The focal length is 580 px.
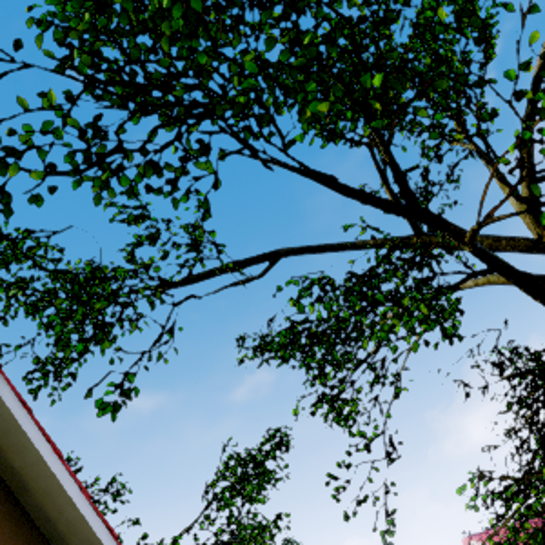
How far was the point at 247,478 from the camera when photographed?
31843 mm

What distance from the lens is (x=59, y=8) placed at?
4.76m

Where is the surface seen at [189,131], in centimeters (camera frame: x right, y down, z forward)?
(-77, -141, 567)

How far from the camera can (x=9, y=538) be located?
3.91 metres

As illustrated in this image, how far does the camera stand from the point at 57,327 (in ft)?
24.5

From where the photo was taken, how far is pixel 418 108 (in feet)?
15.3

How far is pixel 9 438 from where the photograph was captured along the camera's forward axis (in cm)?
398

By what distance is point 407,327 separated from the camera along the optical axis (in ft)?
25.2

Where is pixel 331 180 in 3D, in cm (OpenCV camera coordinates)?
(64, -97, 584)

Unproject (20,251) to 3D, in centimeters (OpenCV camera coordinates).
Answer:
(-463, -48, 1140)

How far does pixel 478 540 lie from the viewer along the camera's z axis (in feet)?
82.1

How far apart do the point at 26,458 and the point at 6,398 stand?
0.43m

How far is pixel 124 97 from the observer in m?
4.95
